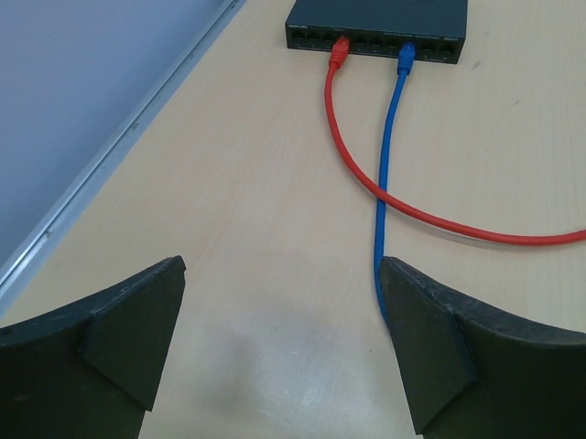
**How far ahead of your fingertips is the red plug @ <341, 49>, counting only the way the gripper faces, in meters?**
roughly 0.233 m

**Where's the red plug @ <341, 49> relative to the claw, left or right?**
right

